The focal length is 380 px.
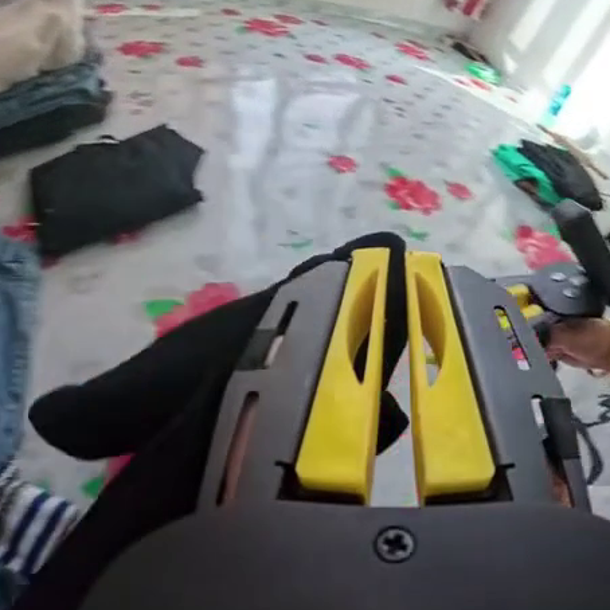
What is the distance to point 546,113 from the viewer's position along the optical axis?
1441 millimetres

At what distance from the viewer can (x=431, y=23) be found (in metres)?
1.850

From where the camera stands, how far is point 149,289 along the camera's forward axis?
58.0cm

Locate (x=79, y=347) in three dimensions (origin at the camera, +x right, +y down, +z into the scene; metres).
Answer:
(-0.323, 0.067, 0.504)

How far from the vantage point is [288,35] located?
1.328 m

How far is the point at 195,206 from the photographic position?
695 millimetres

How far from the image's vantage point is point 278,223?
71.3cm

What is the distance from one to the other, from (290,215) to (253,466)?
693 mm

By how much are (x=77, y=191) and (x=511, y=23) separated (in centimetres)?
249.3

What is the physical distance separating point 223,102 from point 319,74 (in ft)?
1.421

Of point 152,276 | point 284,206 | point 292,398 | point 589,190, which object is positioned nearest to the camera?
point 292,398

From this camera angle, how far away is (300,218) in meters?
0.734

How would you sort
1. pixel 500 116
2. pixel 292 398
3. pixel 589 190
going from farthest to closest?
pixel 500 116
pixel 589 190
pixel 292 398

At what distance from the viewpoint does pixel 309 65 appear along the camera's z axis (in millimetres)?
1189

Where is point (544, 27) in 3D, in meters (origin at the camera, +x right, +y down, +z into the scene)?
(1.309, -1.606, 1.477)

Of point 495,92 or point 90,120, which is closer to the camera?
point 90,120

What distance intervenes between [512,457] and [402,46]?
211.9 centimetres

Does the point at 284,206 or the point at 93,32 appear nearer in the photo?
the point at 284,206

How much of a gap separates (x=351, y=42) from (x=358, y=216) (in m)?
1.225

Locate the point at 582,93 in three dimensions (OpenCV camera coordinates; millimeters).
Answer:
(1434, -1121, 1415)

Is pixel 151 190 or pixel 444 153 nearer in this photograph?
pixel 151 190

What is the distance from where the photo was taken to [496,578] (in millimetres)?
42
